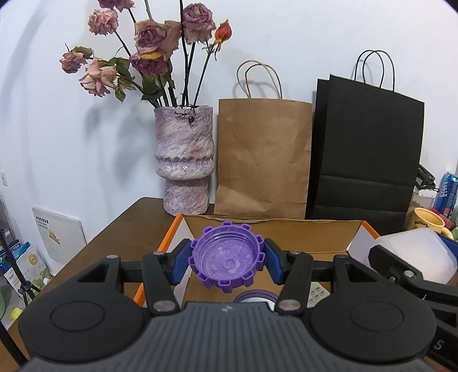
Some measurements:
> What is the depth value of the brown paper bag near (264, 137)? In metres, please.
About 0.423 metres.
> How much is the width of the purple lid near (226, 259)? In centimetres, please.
4.6 centimetres wide.
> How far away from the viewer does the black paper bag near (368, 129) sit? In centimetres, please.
33.7 centimetres or so.
